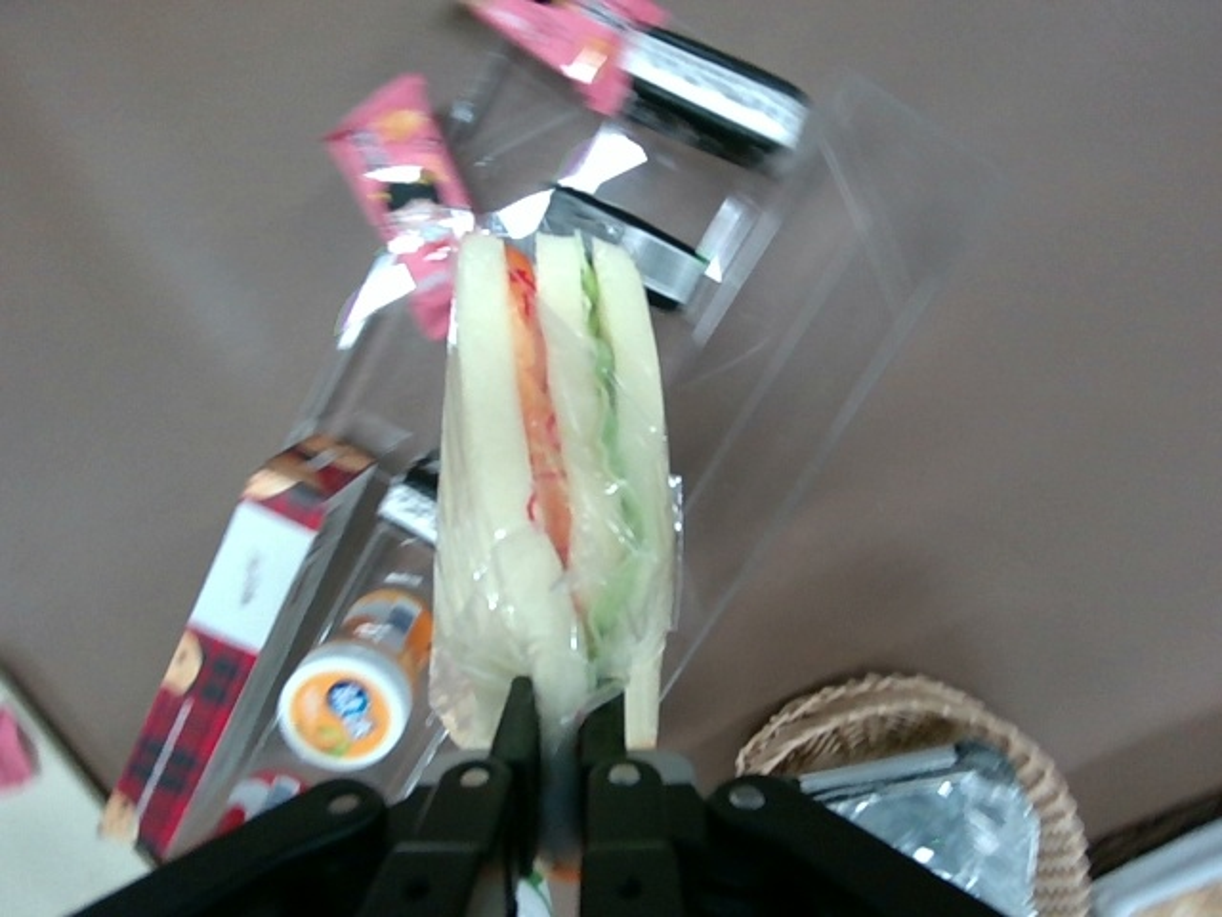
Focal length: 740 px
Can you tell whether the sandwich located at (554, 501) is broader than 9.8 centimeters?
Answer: No.
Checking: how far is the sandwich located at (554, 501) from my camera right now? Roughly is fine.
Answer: Roughly 16 centimeters.
